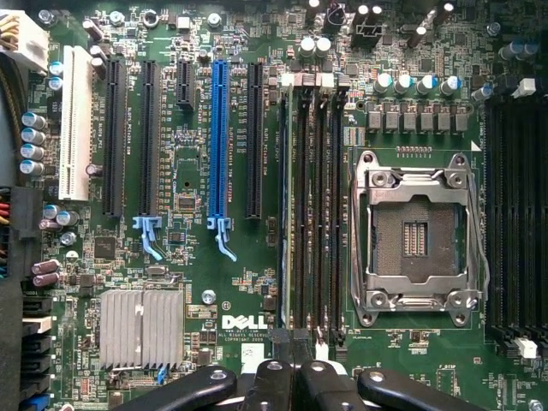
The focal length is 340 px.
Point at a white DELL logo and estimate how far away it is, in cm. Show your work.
Location: (241, 321)
Edge pixels: (222, 322), (264, 322)
Size in the image = 264 − 222 = 42 px
Physical size ≈ 2.5 cm
Depth = focal length × physical size / size in the image = 340 × 2.5 / 42 = 20.2 cm
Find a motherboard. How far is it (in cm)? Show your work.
Location: (261, 173)
Edge pixels: (40, 205), (491, 205)
Size in the image = 491 − 40 = 451 px
Physical size ≈ 26.9 cm
Depth = focal length × physical size / size in the image = 340 × 26.9 / 451 = 20.3 cm
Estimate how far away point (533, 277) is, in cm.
20.1
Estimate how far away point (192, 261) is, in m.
0.200
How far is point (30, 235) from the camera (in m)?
0.184
